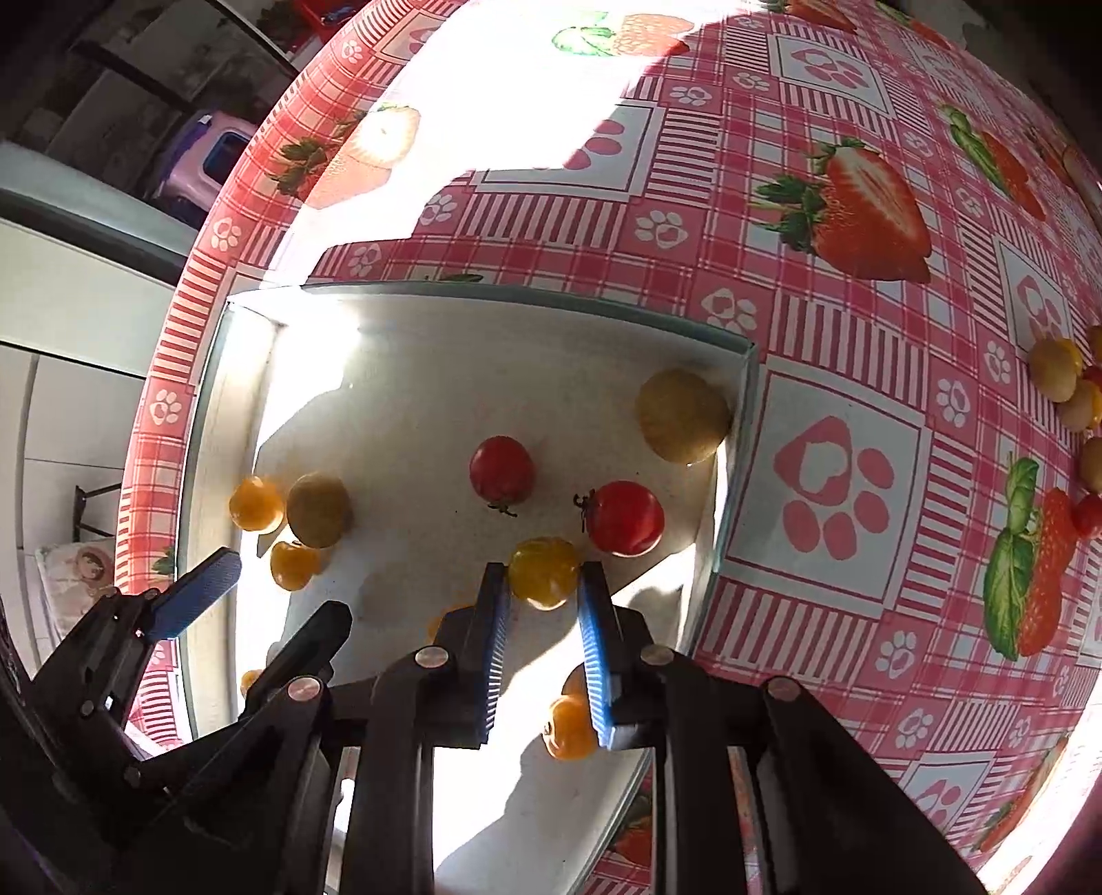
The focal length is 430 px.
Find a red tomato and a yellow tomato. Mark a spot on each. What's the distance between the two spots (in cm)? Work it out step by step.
Red tomato: pixel (621, 514), depth ~ 11.3 cm
Yellow tomato: pixel (545, 564), depth ~ 11.3 cm
Difference in the image plane ~ 2.5 cm
Depth difference = 11.3 - 11.3 = 0.0 cm
Straight-line distance = sqrt(difference in the image plane**2 + depth difference**2) = sqrt(2.5**2 + 0.0**2) = 2.5 cm
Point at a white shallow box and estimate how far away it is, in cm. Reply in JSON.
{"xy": [377, 386], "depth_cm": 15.4}
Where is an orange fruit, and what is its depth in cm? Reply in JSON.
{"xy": [254, 504], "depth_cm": 14.7}
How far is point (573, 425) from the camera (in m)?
0.13
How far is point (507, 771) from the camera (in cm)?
13.0
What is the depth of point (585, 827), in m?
0.12
